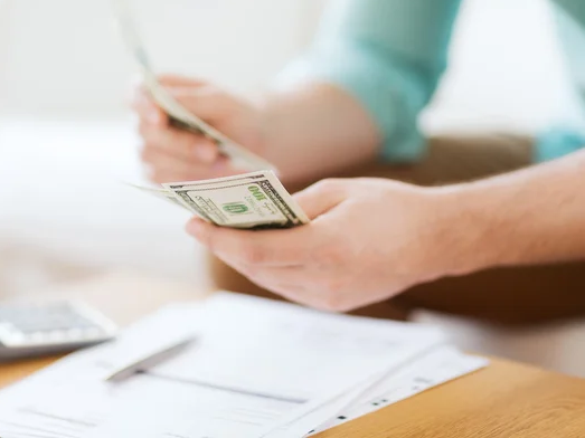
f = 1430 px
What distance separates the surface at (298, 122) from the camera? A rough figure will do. Around 109 centimetres.
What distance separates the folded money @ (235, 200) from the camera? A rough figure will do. Around 79 centimetres.
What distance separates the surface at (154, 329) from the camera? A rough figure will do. Around 94 centimetres.
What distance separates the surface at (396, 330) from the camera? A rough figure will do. Around 93 centimetres.
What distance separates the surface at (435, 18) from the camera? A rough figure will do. Around 117 centimetres.
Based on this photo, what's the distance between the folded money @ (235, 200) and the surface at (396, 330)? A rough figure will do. ~19 centimetres
